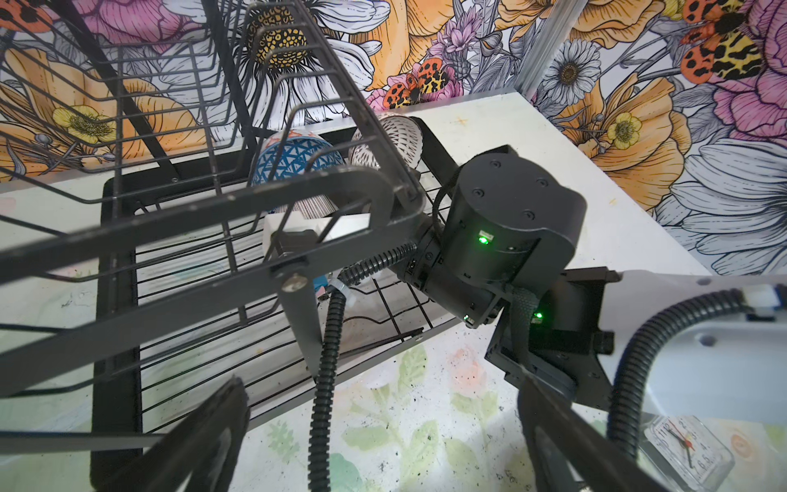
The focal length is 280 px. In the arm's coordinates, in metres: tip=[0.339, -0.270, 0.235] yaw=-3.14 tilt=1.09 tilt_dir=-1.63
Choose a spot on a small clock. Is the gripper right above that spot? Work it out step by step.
Small clock: pixel (690, 451)
Spot straight below the gripper: (353, 430)
Gap right in the picture ≈ 0.336 m
Gap up in the picture ≈ -0.020 m
Picture right, in the arm's axes = (cos(yaw), sin(yaw)) = (cos(-3.14), sin(-3.14)) = (-1.000, -0.002)
Picture up, in the arm's axes = (-sin(yaw), cos(yaw)) = (0.002, -1.000)
Move = gap right × picture right + gap up × picture up = 0.336 × (-1.000, -0.002) + (-0.020) × (0.002, -1.000) = (-0.336, 0.019) m
New position = tip + move = (0.339, -0.270) + (-0.336, 0.019) = (0.003, -0.251) m
Length of the move = √((-0.336)² + 0.019²) = 0.337 m
Lined up (within 0.02 m)? 0.337 ≥ 0.02, so no
